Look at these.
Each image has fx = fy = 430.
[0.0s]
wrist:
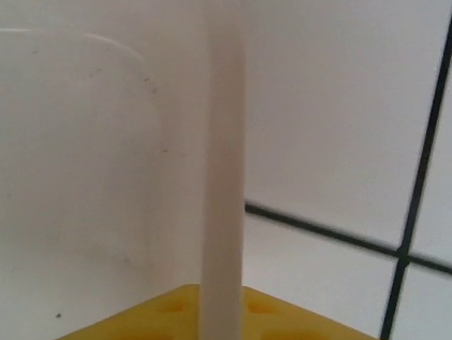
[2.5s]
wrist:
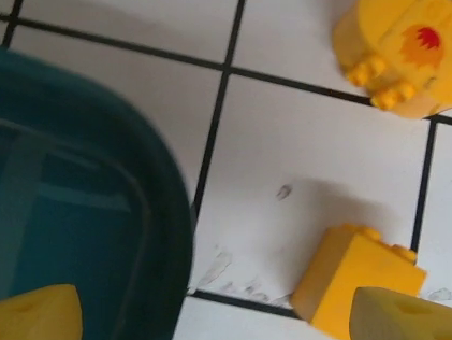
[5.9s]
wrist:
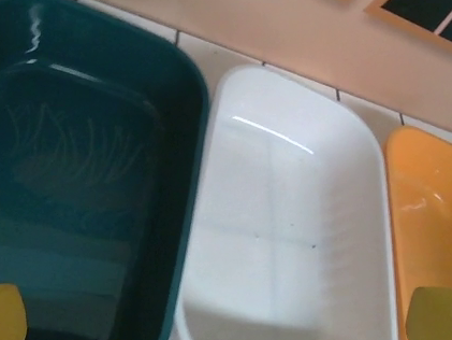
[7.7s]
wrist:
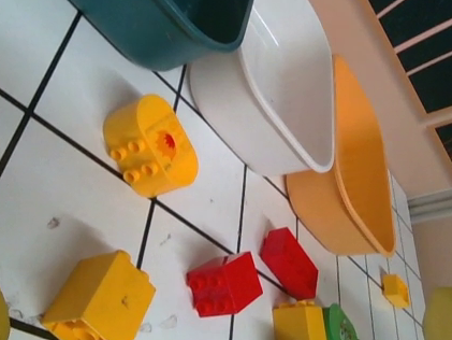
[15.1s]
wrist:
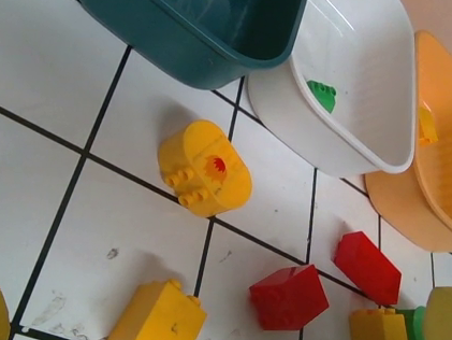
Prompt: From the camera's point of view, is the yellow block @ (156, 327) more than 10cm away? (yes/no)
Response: Yes.

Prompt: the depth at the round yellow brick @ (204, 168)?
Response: 26.7cm.

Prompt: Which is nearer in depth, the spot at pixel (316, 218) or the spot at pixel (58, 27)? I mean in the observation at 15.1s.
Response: The spot at pixel (58, 27).

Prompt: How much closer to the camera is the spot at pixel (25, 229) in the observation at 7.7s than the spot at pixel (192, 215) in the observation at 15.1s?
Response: 8.4cm.

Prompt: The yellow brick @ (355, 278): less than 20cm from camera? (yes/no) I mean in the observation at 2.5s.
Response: Yes.

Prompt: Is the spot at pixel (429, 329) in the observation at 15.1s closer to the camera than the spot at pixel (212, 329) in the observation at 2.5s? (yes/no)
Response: Yes.

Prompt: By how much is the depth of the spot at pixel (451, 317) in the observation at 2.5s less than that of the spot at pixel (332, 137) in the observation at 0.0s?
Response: 6.4cm.

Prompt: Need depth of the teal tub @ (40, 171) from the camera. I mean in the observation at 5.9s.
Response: 29.2cm.

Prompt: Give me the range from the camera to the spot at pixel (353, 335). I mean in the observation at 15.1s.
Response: 35.8cm.

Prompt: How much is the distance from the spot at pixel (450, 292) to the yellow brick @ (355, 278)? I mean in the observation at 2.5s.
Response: 6.5cm.

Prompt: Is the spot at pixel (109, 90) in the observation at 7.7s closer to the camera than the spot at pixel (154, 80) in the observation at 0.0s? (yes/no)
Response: No.

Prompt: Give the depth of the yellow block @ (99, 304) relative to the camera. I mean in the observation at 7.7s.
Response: 19.2cm.

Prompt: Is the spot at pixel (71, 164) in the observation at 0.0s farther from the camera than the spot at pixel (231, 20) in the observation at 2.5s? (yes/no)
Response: No.

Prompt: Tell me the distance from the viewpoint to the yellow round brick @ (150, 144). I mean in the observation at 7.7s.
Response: 25.1cm.

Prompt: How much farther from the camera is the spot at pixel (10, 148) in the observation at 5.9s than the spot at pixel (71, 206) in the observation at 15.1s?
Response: 5.3cm.

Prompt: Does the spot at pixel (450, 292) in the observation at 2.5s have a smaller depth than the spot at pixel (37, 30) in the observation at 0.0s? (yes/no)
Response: No.

